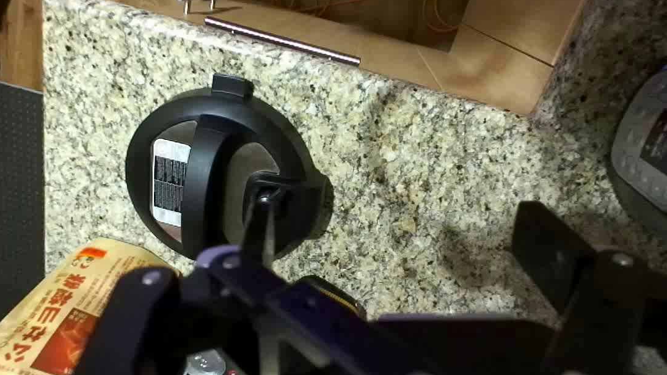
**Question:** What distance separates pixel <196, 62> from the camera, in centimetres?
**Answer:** I'd say 49.2 centimeters.

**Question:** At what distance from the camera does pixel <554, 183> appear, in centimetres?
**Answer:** About 52.1 centimeters.

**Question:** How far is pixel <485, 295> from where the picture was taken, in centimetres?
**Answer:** The camera is 59.2 centimeters from pixel <485, 295>.

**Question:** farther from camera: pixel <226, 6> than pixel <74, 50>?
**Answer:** Yes

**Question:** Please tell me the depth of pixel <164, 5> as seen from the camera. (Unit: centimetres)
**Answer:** Maybe 127.5 centimeters.

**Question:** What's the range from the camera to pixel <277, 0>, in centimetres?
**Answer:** I'd say 124.2 centimeters.

